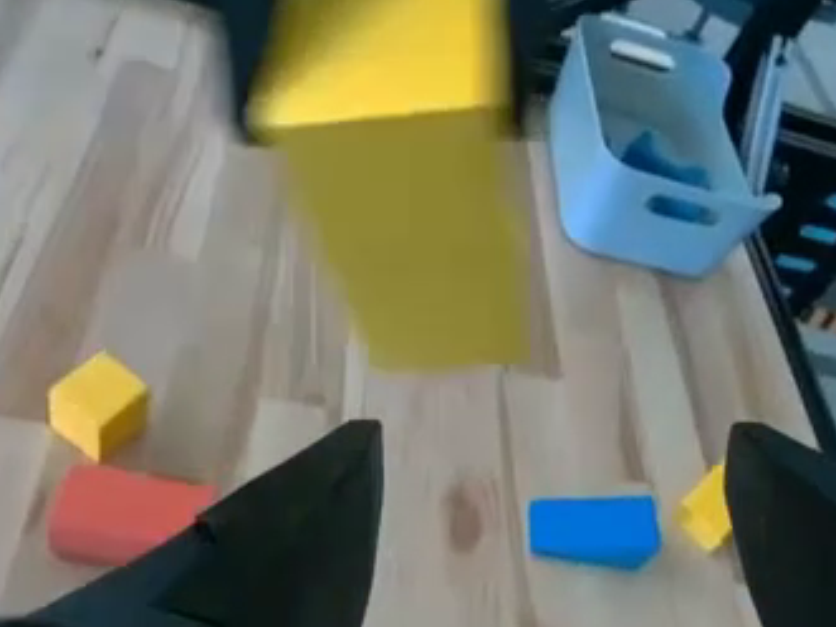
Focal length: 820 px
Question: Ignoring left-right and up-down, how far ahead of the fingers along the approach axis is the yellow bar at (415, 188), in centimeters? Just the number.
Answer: 1.6

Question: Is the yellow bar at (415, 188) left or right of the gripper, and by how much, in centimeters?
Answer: 2.1 to the left

